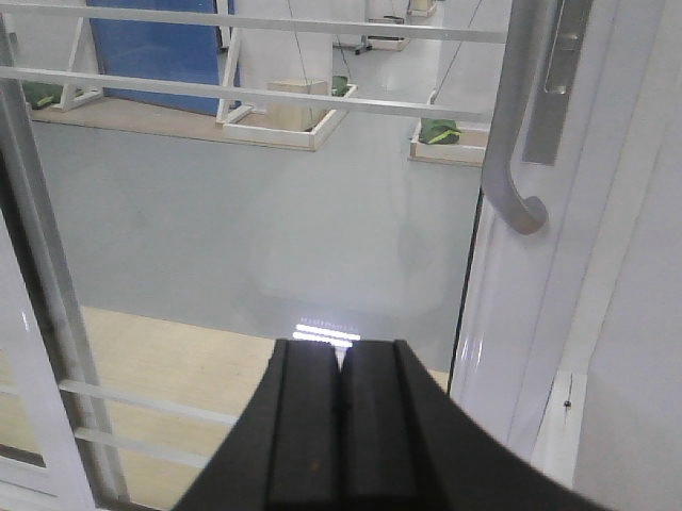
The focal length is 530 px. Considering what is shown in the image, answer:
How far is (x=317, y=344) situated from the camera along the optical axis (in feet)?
0.363

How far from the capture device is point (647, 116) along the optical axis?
0.426 metres

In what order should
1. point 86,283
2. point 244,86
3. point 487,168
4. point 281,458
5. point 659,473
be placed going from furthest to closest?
point 86,283 > point 659,473 > point 244,86 > point 487,168 > point 281,458

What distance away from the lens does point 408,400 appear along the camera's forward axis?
0.090 metres

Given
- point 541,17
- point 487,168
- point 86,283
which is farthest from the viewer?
point 86,283

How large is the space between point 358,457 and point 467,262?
47.7cm

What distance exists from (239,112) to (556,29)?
0.960 ft

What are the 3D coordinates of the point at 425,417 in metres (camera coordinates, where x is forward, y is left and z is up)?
(0.084, -0.014, -0.028)

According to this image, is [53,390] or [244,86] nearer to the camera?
[244,86]

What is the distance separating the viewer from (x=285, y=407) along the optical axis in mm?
89

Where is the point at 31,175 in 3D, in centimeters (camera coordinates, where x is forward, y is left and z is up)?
(67.3, 38.6, 8.4)

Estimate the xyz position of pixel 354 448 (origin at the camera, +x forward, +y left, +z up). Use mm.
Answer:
(81, -3, -32)

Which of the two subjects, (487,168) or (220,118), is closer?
(487,168)

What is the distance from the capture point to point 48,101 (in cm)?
60.0

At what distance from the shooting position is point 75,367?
2.663ft

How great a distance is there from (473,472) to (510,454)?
0.013m

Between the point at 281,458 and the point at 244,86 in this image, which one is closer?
the point at 281,458

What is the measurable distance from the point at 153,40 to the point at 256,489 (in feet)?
1.718

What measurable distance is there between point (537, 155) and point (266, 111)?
254mm

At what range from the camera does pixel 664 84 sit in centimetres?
41.2

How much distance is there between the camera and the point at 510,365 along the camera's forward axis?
56.7 cm

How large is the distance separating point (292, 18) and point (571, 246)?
1.073 ft

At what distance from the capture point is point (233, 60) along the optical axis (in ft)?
1.627
